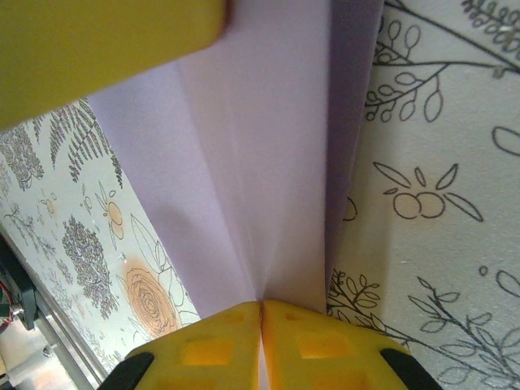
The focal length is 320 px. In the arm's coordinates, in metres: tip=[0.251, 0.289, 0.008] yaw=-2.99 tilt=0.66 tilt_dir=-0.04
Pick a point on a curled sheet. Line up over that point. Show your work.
Curled sheet: pixel (217, 133)
Going straight down, the gripper lands at: (266, 315)
Offset right in the image: about -0.008 m
Offset up in the image: about 0.054 m
Image right, in the arm's axes = (cos(yaw), sin(yaw)) = (cos(-2.99), sin(-2.99)) = (-0.989, -0.151)
Image up, in the arm's axes = (-sin(yaw), cos(yaw)) = (0.151, -0.989)
Move = offset right * image right + offset up * image up = -0.008 * (-0.989, -0.151) + 0.054 * (0.151, -0.989) = (0.016, -0.052) m
Goal = tip + move = (0.251, 0.289) + (0.016, -0.052) = (0.267, 0.237) m
Distance to move = sqrt(0.016^2 + (-0.052)^2) = 0.054 m
Already lined up (within 0.02 m)? 0.054 >= 0.02, so no
